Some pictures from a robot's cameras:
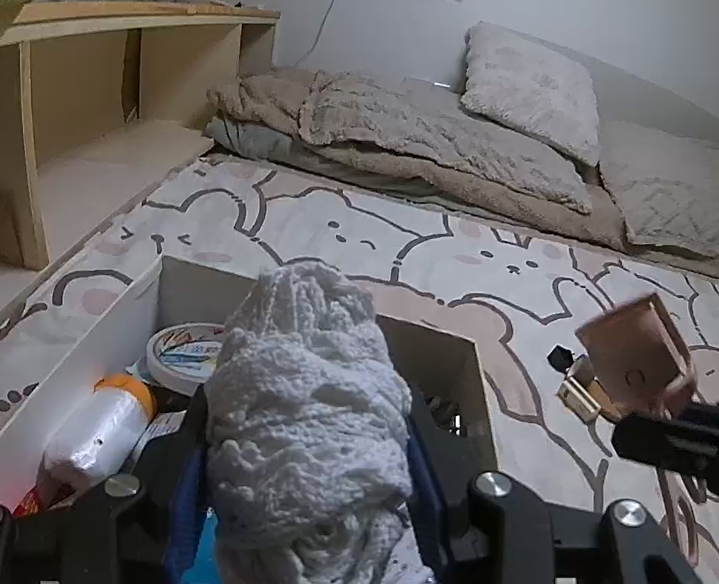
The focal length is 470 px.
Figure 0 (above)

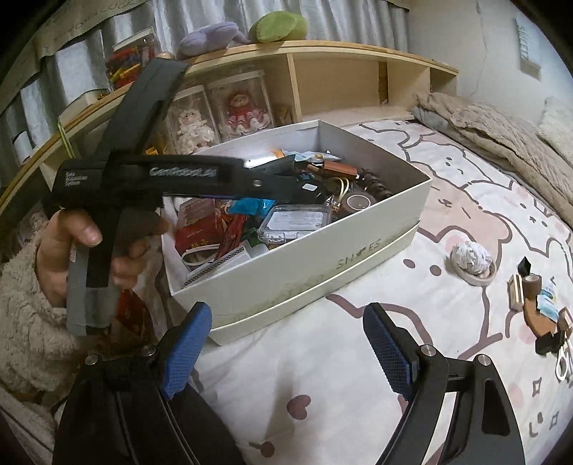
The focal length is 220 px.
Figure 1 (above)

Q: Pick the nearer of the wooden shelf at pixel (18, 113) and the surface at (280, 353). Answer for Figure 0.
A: The surface at (280, 353) sits closer.
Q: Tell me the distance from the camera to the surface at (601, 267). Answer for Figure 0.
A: That's 84.9 cm.
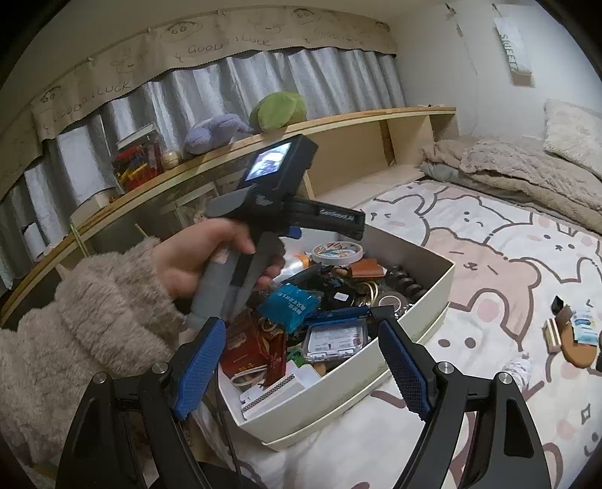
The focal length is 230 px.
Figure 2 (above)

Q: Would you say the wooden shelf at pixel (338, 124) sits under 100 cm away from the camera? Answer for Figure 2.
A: Yes
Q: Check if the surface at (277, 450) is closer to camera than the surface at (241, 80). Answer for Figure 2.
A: Yes
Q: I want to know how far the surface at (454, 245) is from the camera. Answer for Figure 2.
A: 46.2 cm or so.
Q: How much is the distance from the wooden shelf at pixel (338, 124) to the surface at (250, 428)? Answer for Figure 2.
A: Somewhere around 69.3 cm.
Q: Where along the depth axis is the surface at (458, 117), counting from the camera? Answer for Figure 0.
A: Depth: 98.8 cm.
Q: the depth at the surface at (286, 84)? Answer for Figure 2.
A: Depth: 75.5 cm.
